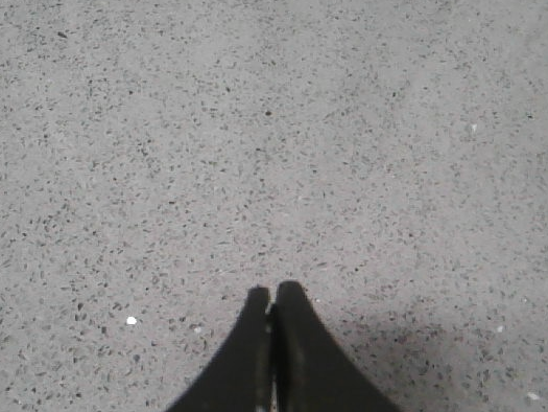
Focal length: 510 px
Judging by eye, the spot at (61, 126) is 10.3 in from the camera.
Judging by eye, the spot at (43, 100) is 10.5 in from the camera.
Judging by eye, the spot at (190, 59) is 11.4 in from the camera.
Judging by eye, the spot at (247, 178) is 10.1 in from the camera.
